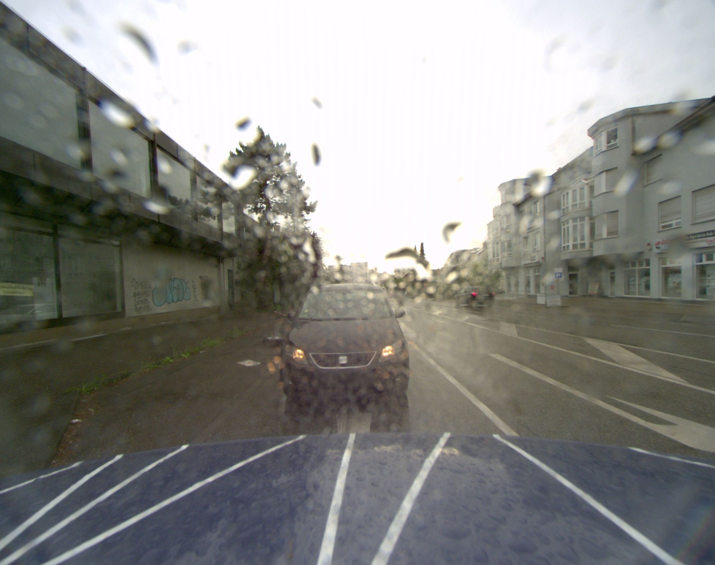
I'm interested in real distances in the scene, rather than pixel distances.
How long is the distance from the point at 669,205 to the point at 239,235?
25.1 meters

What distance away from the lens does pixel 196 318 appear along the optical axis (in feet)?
46.9

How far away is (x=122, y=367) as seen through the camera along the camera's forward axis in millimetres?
5734

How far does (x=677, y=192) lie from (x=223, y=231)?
26.0 meters

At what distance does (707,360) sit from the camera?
5.65 m

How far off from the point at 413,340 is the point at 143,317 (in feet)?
33.9

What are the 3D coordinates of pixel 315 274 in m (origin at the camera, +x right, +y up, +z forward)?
(-4.82, 0.89, 31.76)

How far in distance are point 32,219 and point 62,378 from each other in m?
4.54

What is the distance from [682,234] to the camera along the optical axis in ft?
50.9

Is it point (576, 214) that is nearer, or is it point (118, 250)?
point (118, 250)

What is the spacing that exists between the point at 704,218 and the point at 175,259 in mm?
26092

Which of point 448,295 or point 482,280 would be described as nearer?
point 482,280

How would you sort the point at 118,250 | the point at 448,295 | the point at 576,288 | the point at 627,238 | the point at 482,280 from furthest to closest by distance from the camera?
1. the point at 448,295
2. the point at 482,280
3. the point at 576,288
4. the point at 627,238
5. the point at 118,250

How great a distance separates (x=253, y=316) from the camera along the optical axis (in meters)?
16.7

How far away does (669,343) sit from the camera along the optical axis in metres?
7.33

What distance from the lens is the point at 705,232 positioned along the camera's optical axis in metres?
14.3

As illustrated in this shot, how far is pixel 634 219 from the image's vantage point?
18.0 metres

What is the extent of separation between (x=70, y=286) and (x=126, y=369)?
6.96 metres

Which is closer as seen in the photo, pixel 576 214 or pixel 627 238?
pixel 627 238

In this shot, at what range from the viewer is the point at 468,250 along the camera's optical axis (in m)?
75.3

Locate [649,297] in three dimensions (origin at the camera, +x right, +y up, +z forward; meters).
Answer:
(18.30, -0.95, 17.78)

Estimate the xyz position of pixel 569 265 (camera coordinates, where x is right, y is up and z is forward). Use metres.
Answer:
(17.47, 1.38, 23.34)

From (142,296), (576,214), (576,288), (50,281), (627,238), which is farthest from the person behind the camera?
(576,288)
